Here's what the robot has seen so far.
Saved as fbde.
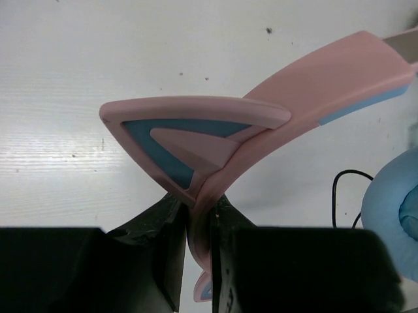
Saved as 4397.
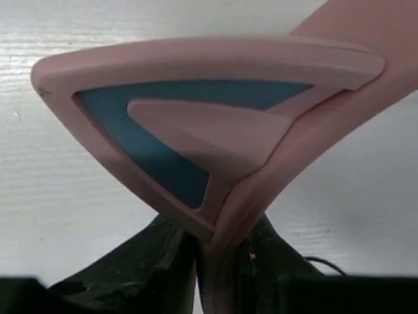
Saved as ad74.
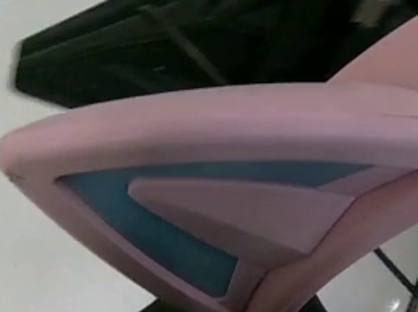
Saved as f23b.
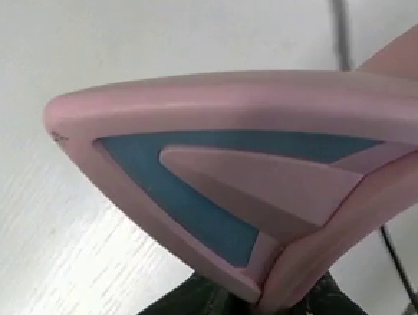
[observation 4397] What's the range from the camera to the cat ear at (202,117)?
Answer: 9 centimetres
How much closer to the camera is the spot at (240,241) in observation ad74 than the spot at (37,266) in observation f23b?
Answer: 33 centimetres
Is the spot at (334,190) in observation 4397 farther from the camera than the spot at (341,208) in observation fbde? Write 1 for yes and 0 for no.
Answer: 0
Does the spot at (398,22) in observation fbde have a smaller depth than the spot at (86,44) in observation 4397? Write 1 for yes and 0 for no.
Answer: 0
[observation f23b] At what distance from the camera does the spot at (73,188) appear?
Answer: 43 centimetres
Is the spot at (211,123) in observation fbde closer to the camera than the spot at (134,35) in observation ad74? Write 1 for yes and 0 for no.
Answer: 1
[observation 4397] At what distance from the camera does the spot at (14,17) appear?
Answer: 31 centimetres
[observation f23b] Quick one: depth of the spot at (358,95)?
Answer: 7 centimetres
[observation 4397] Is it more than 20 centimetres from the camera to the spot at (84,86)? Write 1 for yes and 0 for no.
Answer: 0
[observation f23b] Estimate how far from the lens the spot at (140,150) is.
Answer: 8 centimetres
